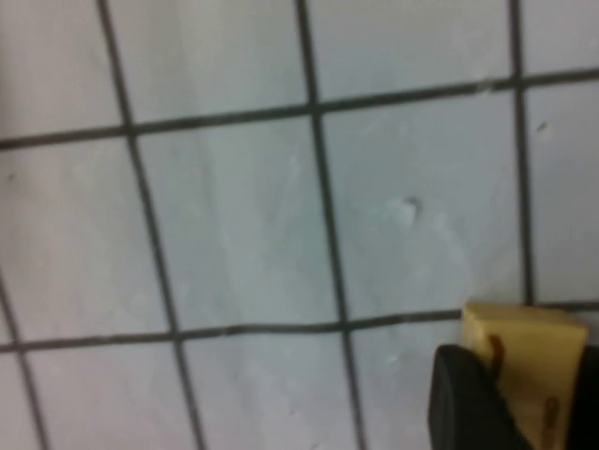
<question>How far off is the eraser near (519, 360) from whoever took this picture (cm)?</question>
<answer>Approximately 11.3 centimeters</answer>
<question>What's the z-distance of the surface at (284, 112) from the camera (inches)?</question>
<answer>Approximately 4.9 inches</answer>
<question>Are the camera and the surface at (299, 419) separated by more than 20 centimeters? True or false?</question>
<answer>False</answer>
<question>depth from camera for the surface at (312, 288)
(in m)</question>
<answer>Approximately 0.135 meters</answer>
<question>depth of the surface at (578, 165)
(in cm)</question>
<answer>Approximately 12.1 centimeters</answer>
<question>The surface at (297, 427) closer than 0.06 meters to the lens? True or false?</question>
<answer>False</answer>
